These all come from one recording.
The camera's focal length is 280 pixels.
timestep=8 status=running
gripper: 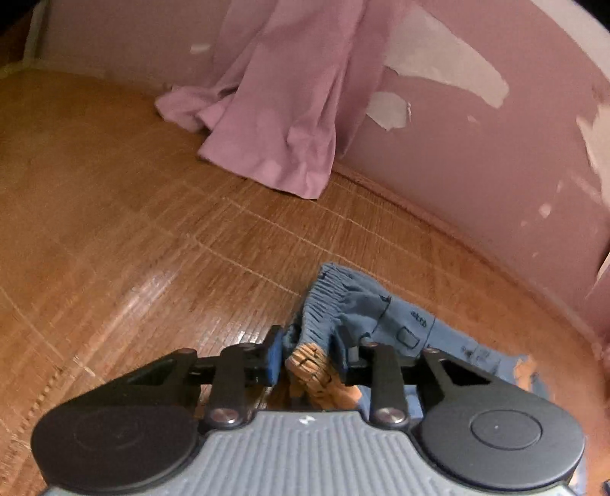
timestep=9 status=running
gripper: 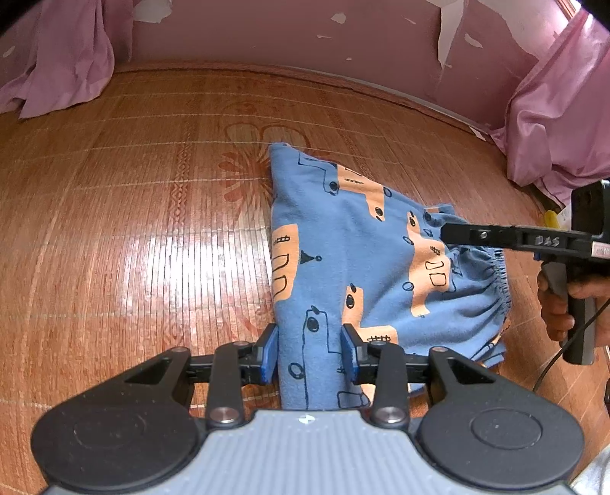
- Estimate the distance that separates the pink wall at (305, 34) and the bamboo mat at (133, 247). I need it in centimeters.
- Around 51.8 centimeters.
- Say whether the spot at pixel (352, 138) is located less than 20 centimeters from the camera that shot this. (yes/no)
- No
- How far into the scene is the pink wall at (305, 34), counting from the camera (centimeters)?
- Around 42.4 centimeters.
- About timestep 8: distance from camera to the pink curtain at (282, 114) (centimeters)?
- Estimated at 35.3 centimeters.
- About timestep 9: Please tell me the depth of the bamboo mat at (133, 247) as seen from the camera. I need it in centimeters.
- Around 18.1 centimeters.
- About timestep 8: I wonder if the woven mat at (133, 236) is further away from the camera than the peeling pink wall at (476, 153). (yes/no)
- No
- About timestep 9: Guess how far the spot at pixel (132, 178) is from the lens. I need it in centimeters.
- Maybe 21.3 centimeters.
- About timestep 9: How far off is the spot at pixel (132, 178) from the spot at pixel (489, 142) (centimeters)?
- Roughly 84.5 centimeters in a straight line.
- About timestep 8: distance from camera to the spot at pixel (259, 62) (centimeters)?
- Maybe 33.1 centimeters.
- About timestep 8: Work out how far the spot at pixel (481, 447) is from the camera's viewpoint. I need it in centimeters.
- 4.4 centimeters or so.
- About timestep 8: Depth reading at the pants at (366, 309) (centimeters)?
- Looks like 18.9 centimeters.
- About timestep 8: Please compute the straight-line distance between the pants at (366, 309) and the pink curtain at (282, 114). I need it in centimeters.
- Approximately 29.8 centimeters.
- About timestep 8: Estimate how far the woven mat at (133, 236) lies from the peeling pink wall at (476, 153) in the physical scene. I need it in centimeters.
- It's about 51.6 centimeters.
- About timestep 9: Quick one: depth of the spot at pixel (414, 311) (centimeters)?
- About 17.5 centimeters.
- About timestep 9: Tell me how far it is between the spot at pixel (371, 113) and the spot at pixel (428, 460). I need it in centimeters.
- Roughly 49.8 centimeters.
